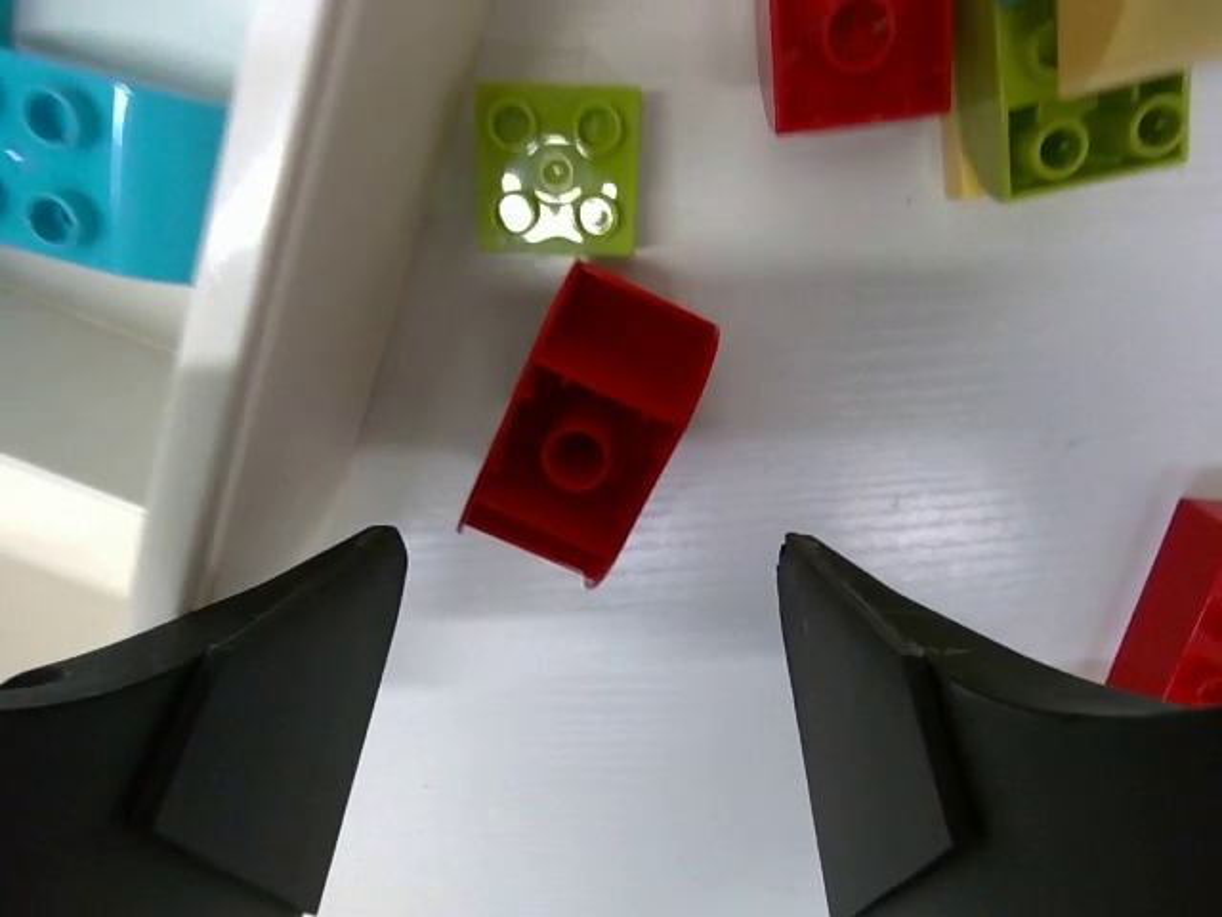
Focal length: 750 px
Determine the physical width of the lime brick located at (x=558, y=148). For the lime brick located at (x=558, y=148), the width is 3.1 cm.
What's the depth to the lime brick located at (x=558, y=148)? The lime brick located at (x=558, y=148) has a depth from the camera of 14.5 cm.
